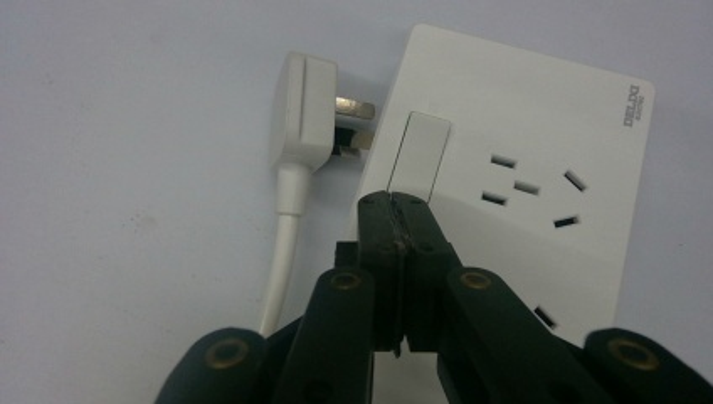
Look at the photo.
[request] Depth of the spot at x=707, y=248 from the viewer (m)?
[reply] 0.133 meters.
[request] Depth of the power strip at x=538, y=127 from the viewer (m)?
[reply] 0.118 meters.
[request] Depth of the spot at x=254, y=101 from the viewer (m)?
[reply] 0.150 meters.
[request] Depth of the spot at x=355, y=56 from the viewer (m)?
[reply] 0.151 meters.
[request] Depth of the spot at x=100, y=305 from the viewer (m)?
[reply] 0.138 meters.
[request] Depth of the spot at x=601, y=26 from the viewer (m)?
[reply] 0.149 meters.
